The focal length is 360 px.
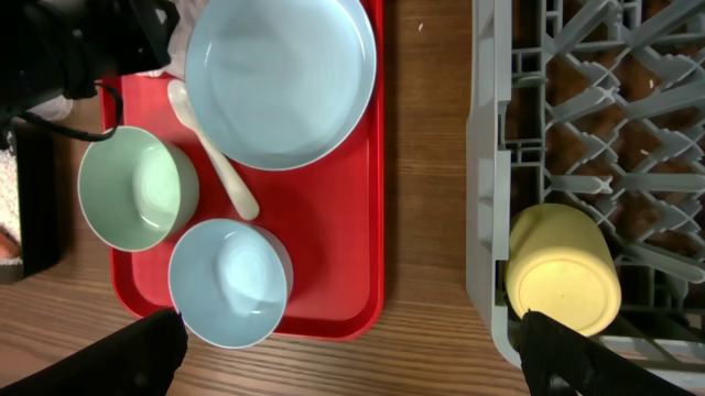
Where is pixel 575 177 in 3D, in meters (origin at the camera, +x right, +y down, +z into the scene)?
(0.150, -0.013, 0.235)

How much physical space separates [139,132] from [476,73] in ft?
1.04

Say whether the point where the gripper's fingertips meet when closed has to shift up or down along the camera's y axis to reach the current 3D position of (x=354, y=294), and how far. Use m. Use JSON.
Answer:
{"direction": "down", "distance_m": 0.058}

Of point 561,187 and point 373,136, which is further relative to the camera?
point 373,136

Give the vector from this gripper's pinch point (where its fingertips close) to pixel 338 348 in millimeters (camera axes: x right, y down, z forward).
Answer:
(-10, 114, 256)

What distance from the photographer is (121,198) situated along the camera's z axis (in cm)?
37.8

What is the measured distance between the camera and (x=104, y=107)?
0.38 meters

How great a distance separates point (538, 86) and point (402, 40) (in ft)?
0.39

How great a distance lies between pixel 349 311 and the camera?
0.34m

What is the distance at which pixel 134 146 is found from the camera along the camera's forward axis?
1.225ft

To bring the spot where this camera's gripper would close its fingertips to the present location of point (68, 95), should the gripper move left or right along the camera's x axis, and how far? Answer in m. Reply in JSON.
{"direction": "left", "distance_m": 0.191}

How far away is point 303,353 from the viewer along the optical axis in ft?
1.18

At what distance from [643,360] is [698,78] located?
0.20m

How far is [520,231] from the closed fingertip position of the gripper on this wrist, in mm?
190

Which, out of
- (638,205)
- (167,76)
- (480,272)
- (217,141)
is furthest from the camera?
(167,76)

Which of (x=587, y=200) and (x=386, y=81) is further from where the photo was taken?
(x=386, y=81)

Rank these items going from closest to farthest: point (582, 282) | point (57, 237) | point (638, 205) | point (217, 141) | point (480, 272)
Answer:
point (582, 282) < point (480, 272) < point (638, 205) < point (217, 141) < point (57, 237)

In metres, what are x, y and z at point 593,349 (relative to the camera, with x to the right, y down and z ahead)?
(0.048, 0.030, 0.070)

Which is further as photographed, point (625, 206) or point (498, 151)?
point (625, 206)

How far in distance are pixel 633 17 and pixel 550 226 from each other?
0.570ft

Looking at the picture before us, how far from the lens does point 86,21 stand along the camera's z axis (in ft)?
0.80

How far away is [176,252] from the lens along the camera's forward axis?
0.33 meters

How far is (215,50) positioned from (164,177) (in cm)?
14.3

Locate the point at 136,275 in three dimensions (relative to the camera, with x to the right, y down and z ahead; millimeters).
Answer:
(-239, 88, 399)

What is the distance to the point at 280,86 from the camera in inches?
13.42

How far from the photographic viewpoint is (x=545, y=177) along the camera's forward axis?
287 millimetres

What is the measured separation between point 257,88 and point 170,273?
193 millimetres
